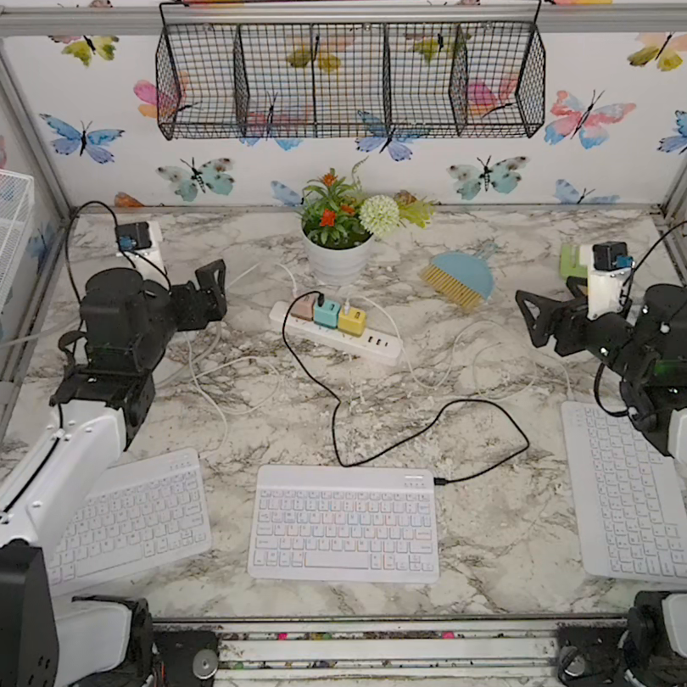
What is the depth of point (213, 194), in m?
1.25
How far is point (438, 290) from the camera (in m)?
1.11
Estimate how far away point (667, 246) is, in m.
1.21
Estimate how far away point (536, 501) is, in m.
0.88
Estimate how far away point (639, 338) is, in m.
0.70
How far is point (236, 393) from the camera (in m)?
0.99
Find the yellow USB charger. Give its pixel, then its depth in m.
(353, 321), 0.993 m
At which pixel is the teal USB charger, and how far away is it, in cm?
(326, 315), 100.2 cm
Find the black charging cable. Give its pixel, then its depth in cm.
(524, 435), 94.1 cm
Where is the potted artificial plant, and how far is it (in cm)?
(339, 226), 100.6 cm
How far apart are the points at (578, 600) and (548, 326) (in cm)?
35.2
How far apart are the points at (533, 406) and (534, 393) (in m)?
0.02
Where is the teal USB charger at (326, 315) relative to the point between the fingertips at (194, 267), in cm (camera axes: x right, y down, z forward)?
17.3, 7.4, 15.2
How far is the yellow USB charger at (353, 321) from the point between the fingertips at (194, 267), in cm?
27.1
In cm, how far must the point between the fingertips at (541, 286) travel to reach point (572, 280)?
4.6
